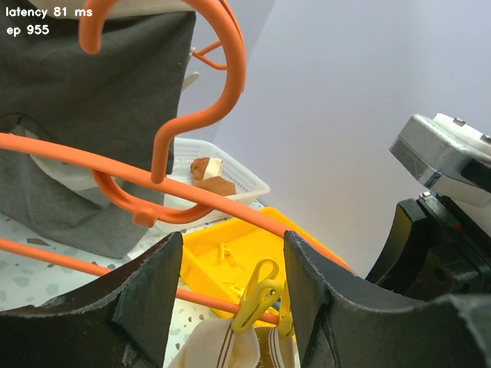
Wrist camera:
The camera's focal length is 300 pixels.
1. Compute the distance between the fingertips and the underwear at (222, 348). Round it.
around 10 centimetres
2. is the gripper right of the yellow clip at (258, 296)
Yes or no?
no
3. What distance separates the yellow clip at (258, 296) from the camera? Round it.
around 19 centimetres
